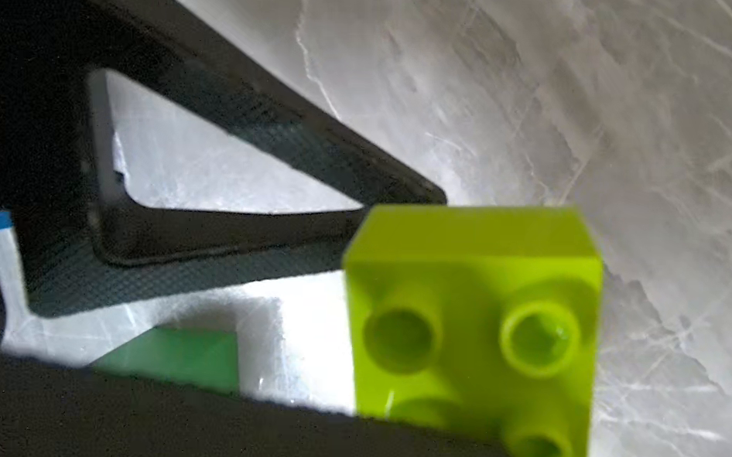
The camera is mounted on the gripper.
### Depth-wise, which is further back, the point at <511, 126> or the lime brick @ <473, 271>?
The point at <511, 126>

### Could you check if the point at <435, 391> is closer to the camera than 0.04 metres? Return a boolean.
False

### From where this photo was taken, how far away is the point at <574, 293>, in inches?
2.5 inches

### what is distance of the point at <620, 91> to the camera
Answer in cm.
14.6 centimetres

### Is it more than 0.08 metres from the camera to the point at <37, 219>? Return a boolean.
True

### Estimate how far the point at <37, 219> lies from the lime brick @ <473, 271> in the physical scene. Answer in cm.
8.0 centimetres

